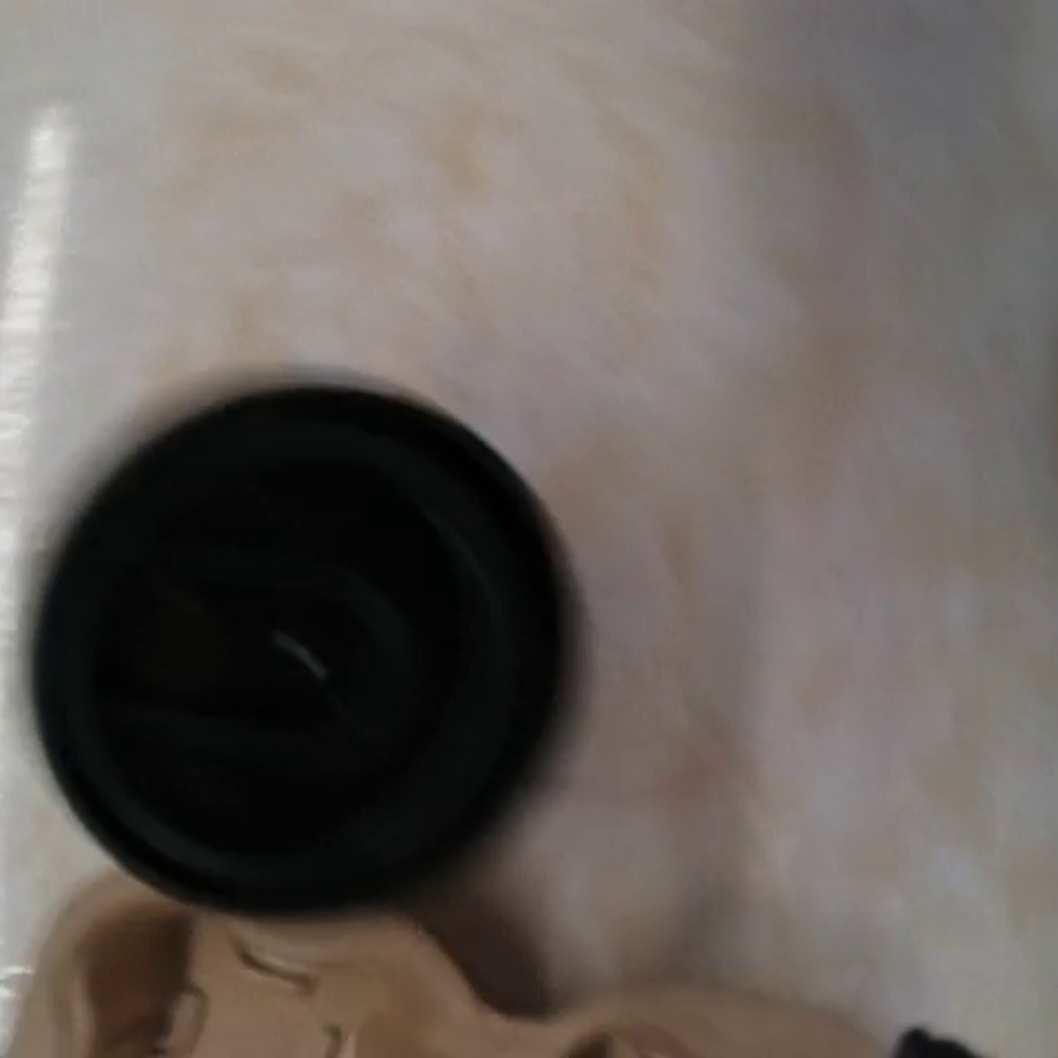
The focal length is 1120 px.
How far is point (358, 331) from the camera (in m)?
0.301
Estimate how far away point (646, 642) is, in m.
0.295
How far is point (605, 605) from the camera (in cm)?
29.6
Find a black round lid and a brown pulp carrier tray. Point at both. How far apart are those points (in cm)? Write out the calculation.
Black round lid: at (305, 638), depth ≈ 16.6 cm
Brown pulp carrier tray: at (142, 975), depth ≈ 25.9 cm
Gap in the image plane ≈ 10.7 cm
Depth gap = 25.9 - 16.6 = 9.3 cm
Distance = √(gap in the image plane² + depth gap²) = √(10.7² + 9.3²) = 14.2 cm
